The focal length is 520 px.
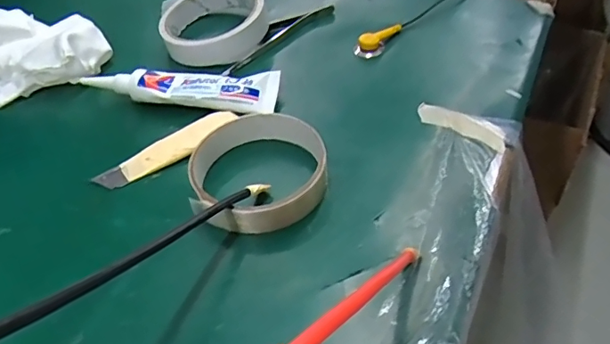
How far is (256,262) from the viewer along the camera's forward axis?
0.945 ft

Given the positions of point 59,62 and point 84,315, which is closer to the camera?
point 84,315

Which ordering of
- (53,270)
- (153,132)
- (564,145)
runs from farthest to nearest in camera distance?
(564,145) → (153,132) → (53,270)

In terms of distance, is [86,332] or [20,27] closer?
[86,332]

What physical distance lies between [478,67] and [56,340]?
340 millimetres

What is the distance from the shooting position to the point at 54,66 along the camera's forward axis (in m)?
0.388

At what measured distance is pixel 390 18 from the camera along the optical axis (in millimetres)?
426

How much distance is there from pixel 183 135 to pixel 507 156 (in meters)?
0.209

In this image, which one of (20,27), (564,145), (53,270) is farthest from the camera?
(564,145)

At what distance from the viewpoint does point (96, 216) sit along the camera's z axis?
1.035ft

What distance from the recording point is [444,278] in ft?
0.833

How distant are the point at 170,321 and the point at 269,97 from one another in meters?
0.174

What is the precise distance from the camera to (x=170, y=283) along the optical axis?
0.277 meters

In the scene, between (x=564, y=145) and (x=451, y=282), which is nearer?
(x=451, y=282)

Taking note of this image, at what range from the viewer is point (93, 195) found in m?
0.329

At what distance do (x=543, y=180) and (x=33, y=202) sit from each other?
85.6 cm

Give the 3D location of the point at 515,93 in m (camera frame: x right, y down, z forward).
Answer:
(0.144, -0.054, 0.358)

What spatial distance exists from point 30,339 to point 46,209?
90 millimetres

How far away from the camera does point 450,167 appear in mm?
311

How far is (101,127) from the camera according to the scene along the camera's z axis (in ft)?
1.252

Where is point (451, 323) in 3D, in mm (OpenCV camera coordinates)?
(69, 71, 245)

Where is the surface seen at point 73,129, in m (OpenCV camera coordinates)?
(-0.173, -0.032, 0.386)

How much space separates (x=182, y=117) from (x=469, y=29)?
0.775ft
